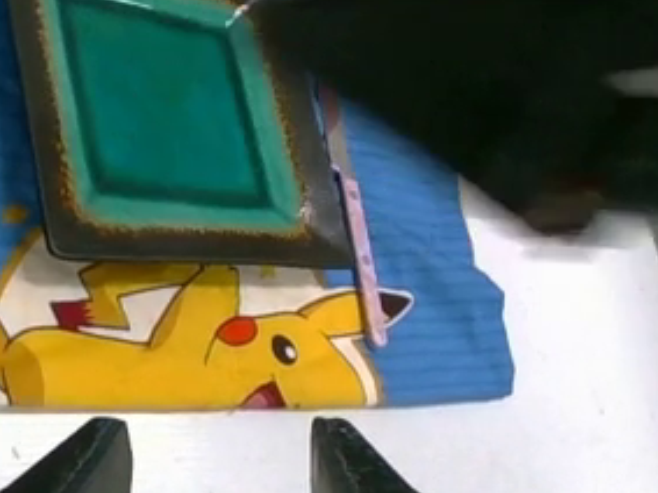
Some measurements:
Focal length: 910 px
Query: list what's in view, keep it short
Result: green plate, Pikachu cloth, pink utensil handle, dark blurry object, gripper fingers, white table
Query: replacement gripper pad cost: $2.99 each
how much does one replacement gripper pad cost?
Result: One replacement gripper pad costs $2.99.
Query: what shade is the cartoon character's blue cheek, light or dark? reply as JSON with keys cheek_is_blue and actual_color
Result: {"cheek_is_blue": false, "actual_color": "red"}
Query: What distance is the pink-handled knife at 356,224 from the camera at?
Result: About 0.597 metres.
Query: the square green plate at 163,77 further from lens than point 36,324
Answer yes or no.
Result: Yes
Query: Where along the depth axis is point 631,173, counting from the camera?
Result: Approximately 0.223 metres.
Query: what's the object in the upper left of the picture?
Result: square green plate with dark rim
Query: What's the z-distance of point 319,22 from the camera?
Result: Its depth is about 0.229 metres.
